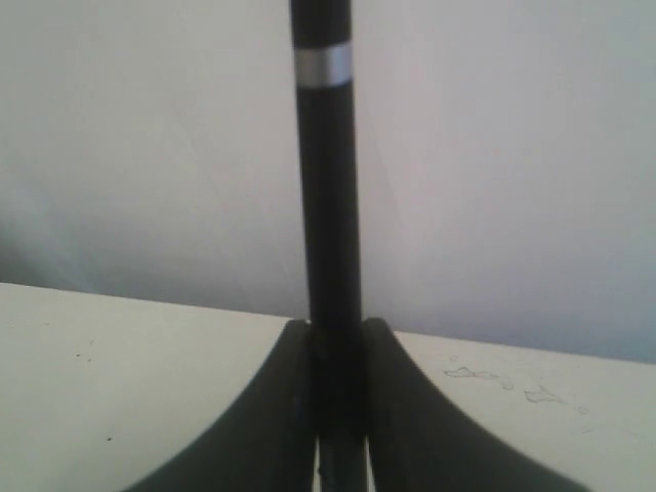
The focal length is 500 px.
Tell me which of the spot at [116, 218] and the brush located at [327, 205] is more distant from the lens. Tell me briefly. Farther: the spot at [116, 218]
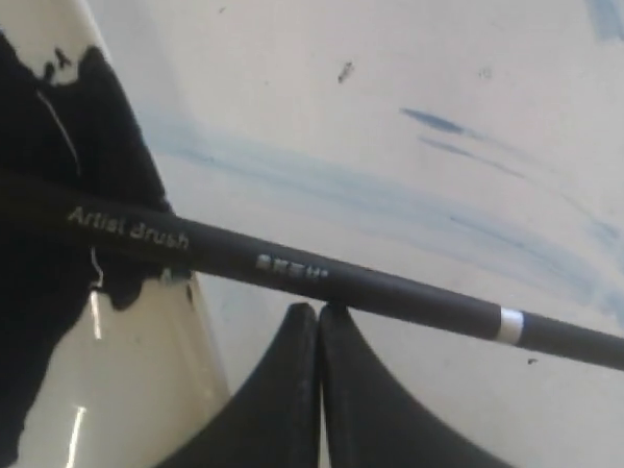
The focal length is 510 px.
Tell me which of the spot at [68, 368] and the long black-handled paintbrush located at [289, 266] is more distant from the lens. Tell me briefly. Farther: the spot at [68, 368]
